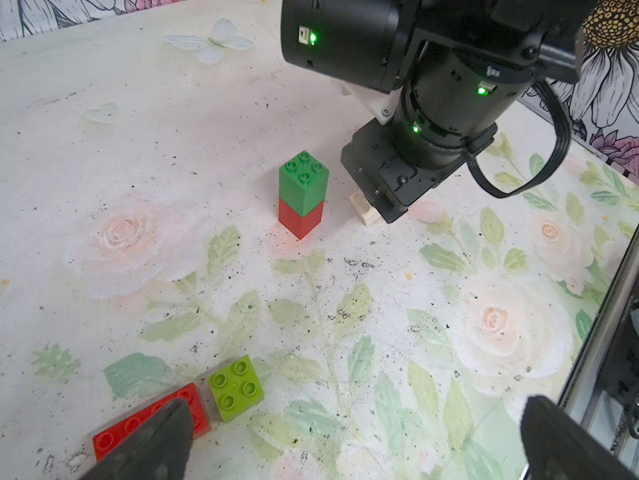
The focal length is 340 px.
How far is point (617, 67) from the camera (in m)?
0.528
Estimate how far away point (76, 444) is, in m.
0.228
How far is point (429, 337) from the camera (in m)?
0.315
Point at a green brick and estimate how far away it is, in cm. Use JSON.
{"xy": [235, 384], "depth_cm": 24.7}
